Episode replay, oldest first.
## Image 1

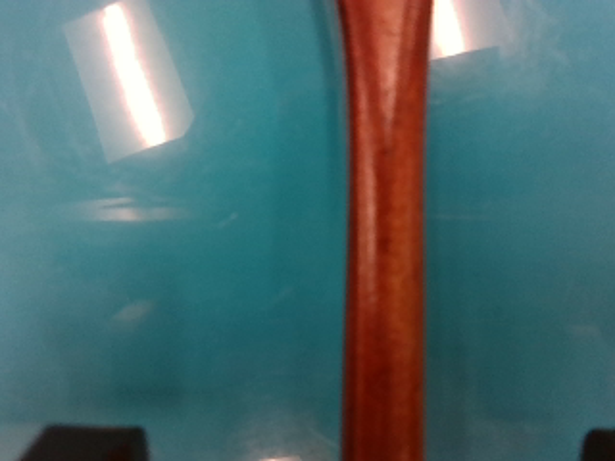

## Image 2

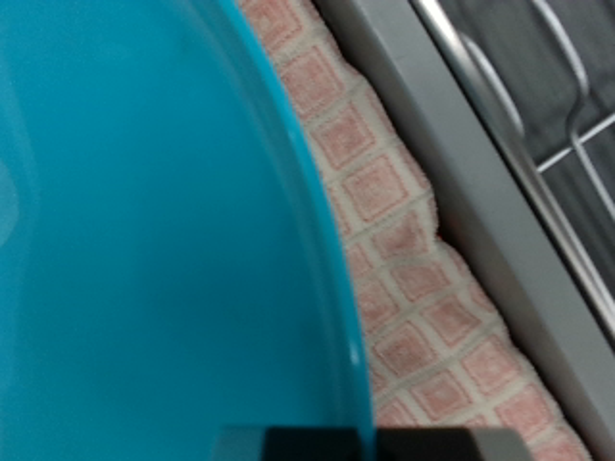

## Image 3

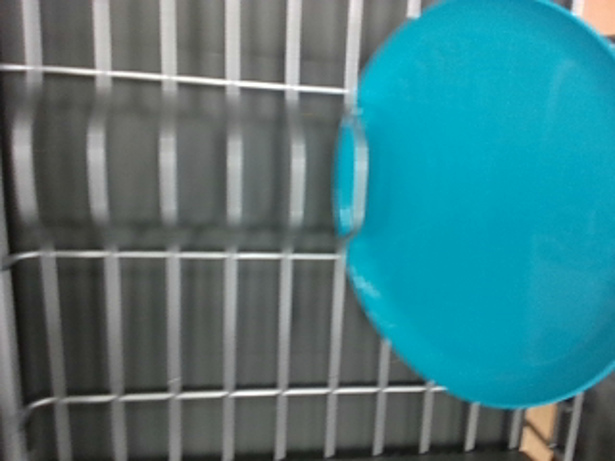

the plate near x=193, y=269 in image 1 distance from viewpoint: 7.2cm
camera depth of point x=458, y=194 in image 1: 7.2cm
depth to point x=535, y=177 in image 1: 7.2cm
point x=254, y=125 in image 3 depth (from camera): 32.2cm
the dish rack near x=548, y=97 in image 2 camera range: 27.4cm
